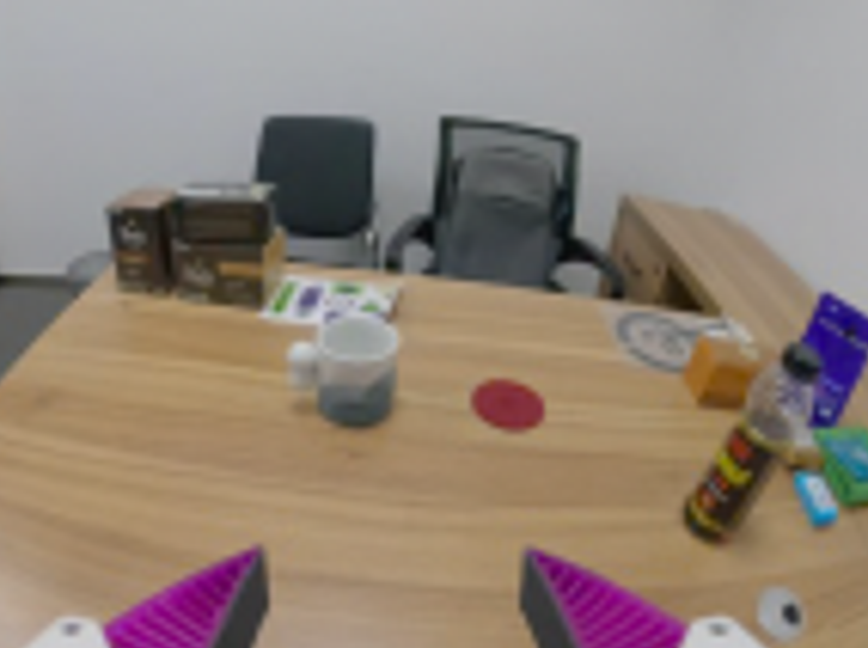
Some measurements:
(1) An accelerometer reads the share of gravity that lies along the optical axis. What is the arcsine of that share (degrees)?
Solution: Approximately 32°.
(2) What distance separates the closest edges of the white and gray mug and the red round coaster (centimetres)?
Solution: Approximately 10.6 centimeters.
